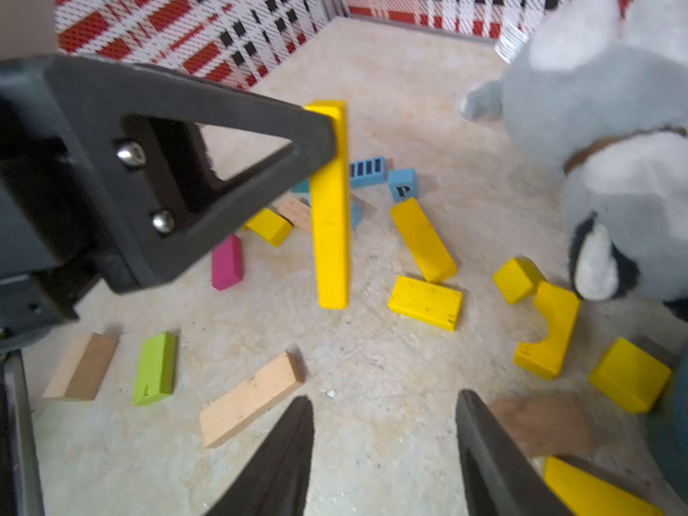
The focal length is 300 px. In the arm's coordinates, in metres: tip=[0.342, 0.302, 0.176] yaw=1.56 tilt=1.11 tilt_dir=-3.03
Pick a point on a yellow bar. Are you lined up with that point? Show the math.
Yellow bar: pixel (328, 181)
Where the gripper would land if lowered straight down: (434, 456)
Gap right in the picture ≈ -0.019 m
Gap up in the picture ≈ 0.080 m
Picture right, in the arm's axes = (cos(yaw), sin(yaw)) = (cos(1.56), sin(1.56)) = (0.011, 1.000)
Picture up, in the arm's axes = (-sin(yaw), cos(yaw)) = (-1.000, 0.011)
Move = gap right × picture right + gap up × picture up = -0.019 × (0.011, 1.000) + 0.080 × (-1.000, 0.011) = (-0.080, -0.018) m
Goal = tip + move = (0.342, 0.302) + (-0.080, -0.018) = (0.262, 0.284) m
Distance to move = √((-0.080)² + (-0.018)²) = 0.082 m
Lined up (within 0.02 m)? 0.082 ≥ 0.02, so no
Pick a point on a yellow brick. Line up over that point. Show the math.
Yellow brick: pixel (425, 301)
Where the gripper would land if lowered straight down: (434, 456)
Gap right in the picture ≈ 0.004 m
Gap up in the picture ≈ 0.104 m
Picture right, in the arm's axes = (cos(yaw), sin(yaw)) = (cos(1.56), sin(1.56)) = (0.011, 1.000)
Picture up, in the arm's axes = (-sin(yaw), cos(yaw)) = (-1.000, 0.011)
Move = gap right × picture right + gap up × picture up = 0.004 × (0.011, 1.000) + 0.104 × (-1.000, 0.011) = (-0.104, 0.005) m
Goal = tip + move = (0.342, 0.302) + (-0.104, 0.005) = (0.238, 0.307) m
Distance to move = √((-0.104)² + 0.005²) = 0.104 m
Lined up already (within 0.02 m)? 0.104 ≥ 0.02, so no
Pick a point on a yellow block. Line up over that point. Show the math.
Yellow block: pixel (434, 258)
Where the gripper would land if lowered straight down: (434, 456)
Gap right in the picture ≈ 0.015 m
Gap up in the picture ≈ 0.143 m
Picture right, in the arm's axes = (cos(yaw), sin(yaw)) = (cos(1.56), sin(1.56)) = (0.011, 1.000)
Picture up, in the arm's axes = (-sin(yaw), cos(yaw)) = (-1.000, 0.011)
Move = gap right × picture right + gap up × picture up = 0.015 × (0.011, 1.000) + 0.143 × (-1.000, 0.011) = (-0.143, 0.017) m
Goal = tip + move = (0.342, 0.302) + (-0.143, 0.017) = (0.199, 0.319) m
Distance to move = √((-0.143)² + 0.017²) = 0.144 m
Lined up already (within 0.02 m)? 0.144 ≥ 0.02, so no
